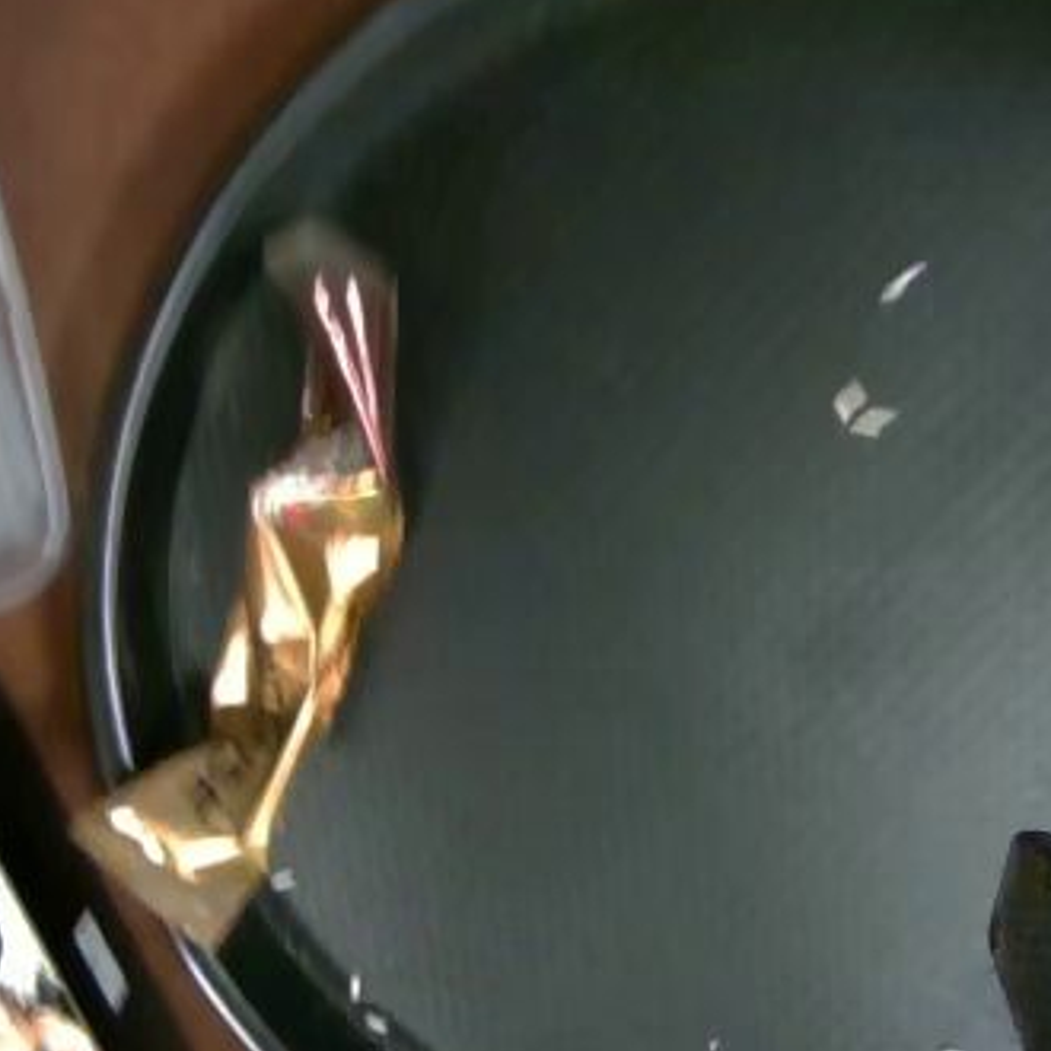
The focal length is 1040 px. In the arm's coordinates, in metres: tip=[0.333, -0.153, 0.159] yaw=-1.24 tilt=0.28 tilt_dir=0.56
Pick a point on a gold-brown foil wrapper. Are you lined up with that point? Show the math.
Gold-brown foil wrapper: pixel (176, 832)
Going straight down, the gripper lands at: (542, 546)
Offset right in the picture ≈ -0.088 m
Offset up in the picture ≈ -0.067 m
Picture right, in the arm's axes = (cos(yaw), sin(yaw)) = (cos(-1.24), sin(-1.24)) = (0.325, -0.946)
Picture up, in the arm's axes = (-sin(yaw), cos(yaw)) = (0.946, 0.325)
Move = offset right × picture right + offset up × picture up = -0.088 × (0.325, -0.946) + (-0.067) × (0.946, 0.325) = (-0.092, 0.061) m
New position = tip + move = (0.333, -0.153) + (-0.092, 0.061) = (0.241, -0.092) m
Length of the move = √((-0.092)² + 0.061²) = 0.110 m
Lined up (within 0.02 m)? 0.110 ≥ 0.02, so no
